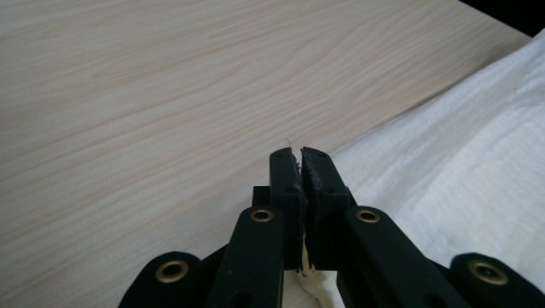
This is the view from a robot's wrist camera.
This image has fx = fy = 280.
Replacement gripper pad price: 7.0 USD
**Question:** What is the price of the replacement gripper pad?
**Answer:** 7.0 USD

**Question:** In this picture, how far from the camera is the spot at pixel <79, 144>? Reply in plain English.
**Answer:** The spot at pixel <79, 144> appears at a camera distance of 17.4cm.

**Question:** Tell which is farther away: the spot at pixel <194, 69> or the cloth at <469, 173>. Reply in plain English.
**Answer:** For the spot at pixel <194, 69> versus the cloth at <469, 173>, the deeper object is the spot at pixel <194, 69>.

**Question:** The cloth at <469, 173> to the spot at pixel <37, 275>, how far? Reply in plain English.
**Answer:** Straight-line distance, the cloth at <469, 173> to the spot at pixel <37, 275>: 25.6cm.

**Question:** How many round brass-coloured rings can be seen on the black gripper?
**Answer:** Four

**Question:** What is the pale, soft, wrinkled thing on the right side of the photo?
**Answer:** It is a piece of white cloth.

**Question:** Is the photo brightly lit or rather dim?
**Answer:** The photo is rather dim, with soft, muted light.

